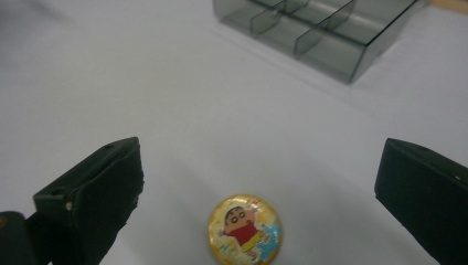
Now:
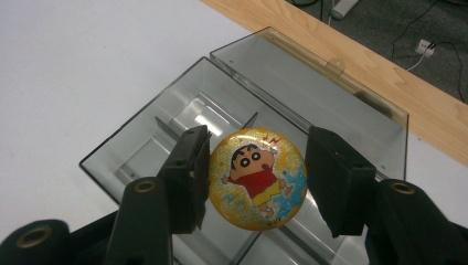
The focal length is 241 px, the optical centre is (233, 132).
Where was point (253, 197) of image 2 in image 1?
moved
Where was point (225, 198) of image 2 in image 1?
moved
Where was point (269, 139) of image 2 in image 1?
moved
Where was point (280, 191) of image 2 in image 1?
moved
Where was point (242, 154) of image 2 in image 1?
moved
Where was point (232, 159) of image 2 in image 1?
moved
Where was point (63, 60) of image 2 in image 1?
out of view
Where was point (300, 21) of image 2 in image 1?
out of view
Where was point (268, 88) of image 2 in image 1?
out of view
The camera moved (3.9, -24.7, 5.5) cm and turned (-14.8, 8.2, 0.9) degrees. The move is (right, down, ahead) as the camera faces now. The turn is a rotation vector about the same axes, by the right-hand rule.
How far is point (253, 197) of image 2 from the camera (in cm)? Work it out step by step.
In image 1: it moved, so can't triangulate
Estimated depth ≈ 8.4 cm
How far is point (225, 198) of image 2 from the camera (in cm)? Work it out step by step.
In image 1: it moved, so can't triangulate
Estimated depth ≈ 8.6 cm
